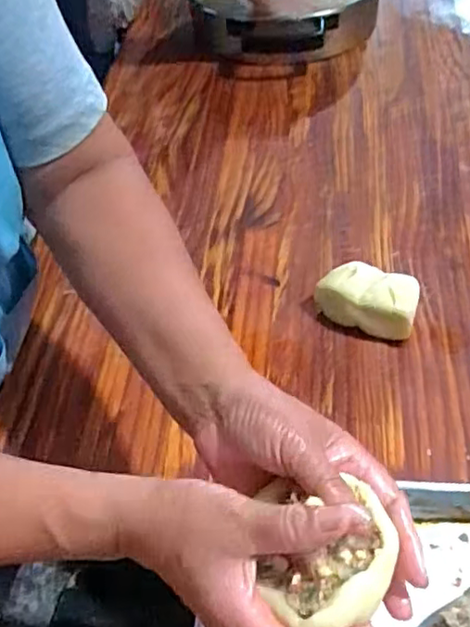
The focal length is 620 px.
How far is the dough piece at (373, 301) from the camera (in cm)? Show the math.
Endpoints: (315, 286), (416, 313)
Physical size ≈ 10.6 cm
Size in pixels = √((416 - 315)² + (313 - 286)²) = 105 px
Distance = focal length × physical size / size in pixels = 620 × 10.6 / 105 = 62.6 cm
